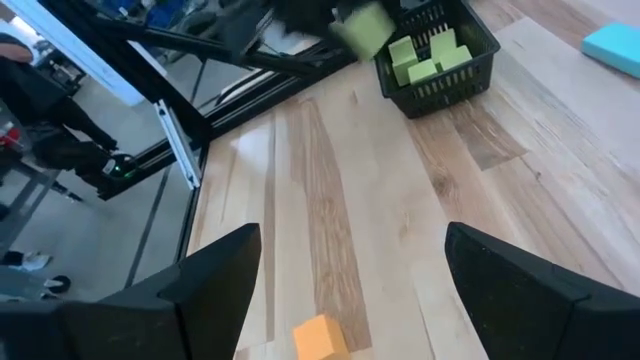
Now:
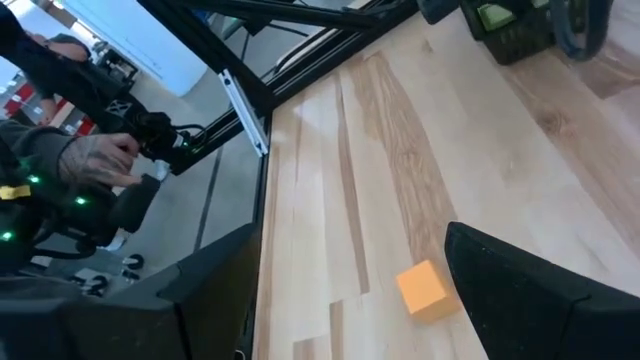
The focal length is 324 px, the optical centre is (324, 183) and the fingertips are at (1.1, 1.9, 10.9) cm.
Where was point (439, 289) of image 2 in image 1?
[329, 345]
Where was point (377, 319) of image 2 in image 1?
out of view
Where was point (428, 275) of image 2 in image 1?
[321, 330]
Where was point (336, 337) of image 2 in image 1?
out of view
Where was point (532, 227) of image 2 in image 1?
[416, 283]
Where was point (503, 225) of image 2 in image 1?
[394, 281]
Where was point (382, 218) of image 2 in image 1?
[294, 265]
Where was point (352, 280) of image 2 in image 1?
[260, 327]
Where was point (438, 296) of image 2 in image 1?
[327, 352]
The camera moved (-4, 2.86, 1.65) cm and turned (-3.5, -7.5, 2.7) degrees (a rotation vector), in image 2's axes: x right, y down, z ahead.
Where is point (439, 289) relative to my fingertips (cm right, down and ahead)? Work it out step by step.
In image 1: (329, 345)
Lens distortion: small
Without the rotation = (329, 345) rotated by (3.5, 7.5, -2.7) degrees = (378, 321)
Disparity in x = 378 - 439 = -61 px
Pixels from centre = 378 - 324 = 54 px
Depth = (focal length × move right - pixels from centre × move ahead) / disparity = (324 × (-4) - 54 × 1.65) / (-61) = (-1296 - 89.1) / (-61) = -1385.1 / (-61) = 22.7 cm
Right of the camera = (x - centre x) × depth / focal length = (439 - 324) × 22.7 / 324 = 8.1 cm
Down from the camera = (y - centre y) × depth / focal length = (289 - 183) × 22.7 / 324 = 7.4 cm
From the fingertips = (right, down, depth) - fingertips = (8.1, 7.4, 22.7) - (1.1, 1.9, 10.9) = (7.0, 5.5, 11.8) cm
If I closed now, would that point be between the fingertips? no
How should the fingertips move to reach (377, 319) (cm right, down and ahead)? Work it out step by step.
In image 1: out of view, so can't triangulate
Depth by eye ≈ 26.6 cm
Right of the camera = (x - centre x) × depth / focal length = (377 - 324) × 26.6 / 324 = 4.4 cm
Down from the camera = (y - centre y) × depth / focal length = (319 - 183) × 26.6 / 324 = 11.2 cm
From the fingertips = (right, down, depth) - fingertips = (4.4, 11.2, 26.6) - (1.1, 1.9, 10.9) = (3.3, 9.3, 15.7) cm
If I closed now, would that point be between the fingertips? no
